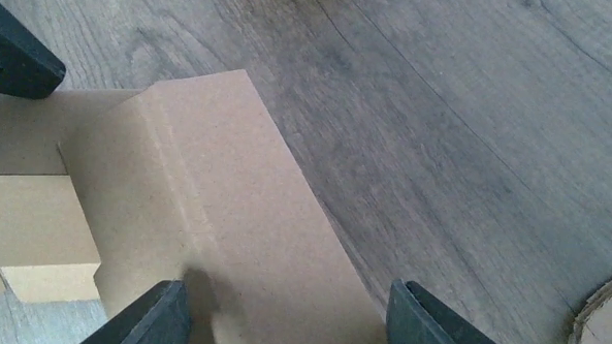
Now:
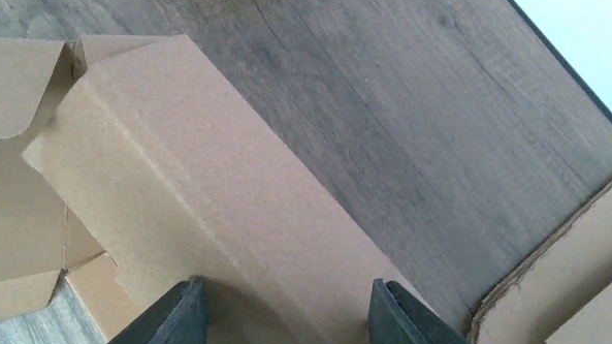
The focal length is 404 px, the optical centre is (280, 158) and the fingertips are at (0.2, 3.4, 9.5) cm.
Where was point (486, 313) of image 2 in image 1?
[591, 313]
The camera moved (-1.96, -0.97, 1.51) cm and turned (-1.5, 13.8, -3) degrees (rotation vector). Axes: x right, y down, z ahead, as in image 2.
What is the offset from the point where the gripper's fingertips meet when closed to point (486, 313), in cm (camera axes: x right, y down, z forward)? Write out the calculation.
Same point in image 1: (591, 313)
Lens distortion: small
Without the rotation = (591, 313) rotated by (1.5, -13.8, 3) degrees = (450, 293)
Shift in x = 450 - 486 = -36 px
Pixels from centre = 450 - 280 = 170 px
Depth = (focal length * move right - pixels from centre * move ahead) / shift = (404 * (-1.96) - 170 * 1.51) / (-36) = (-791.84 - 256.7) / (-36) = -1048.54 / (-36) = 29.1 cm
Right of the camera ~ 15.0 cm
Down from the camera ~ 11.3 cm
Offset = (right, down, depth) - fingertips = (15.0, 11.3, 29.1) - (0.2, 3.4, 9.5) = (14.8, 7.9, 19.6) cm
Between the fingers? no
